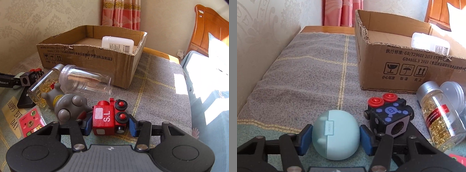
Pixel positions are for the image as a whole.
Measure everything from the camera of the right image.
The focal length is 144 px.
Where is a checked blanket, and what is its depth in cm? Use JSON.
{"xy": [307, 79], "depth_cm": 22.0}
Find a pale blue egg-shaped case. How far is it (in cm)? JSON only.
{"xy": [336, 134], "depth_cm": 12.6}
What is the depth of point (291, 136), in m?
0.101
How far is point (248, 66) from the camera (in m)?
0.195
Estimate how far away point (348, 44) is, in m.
0.319
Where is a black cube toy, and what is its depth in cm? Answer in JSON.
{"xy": [389, 117], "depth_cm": 13.5}
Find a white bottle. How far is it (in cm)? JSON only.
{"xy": [430, 44], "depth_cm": 24.7}
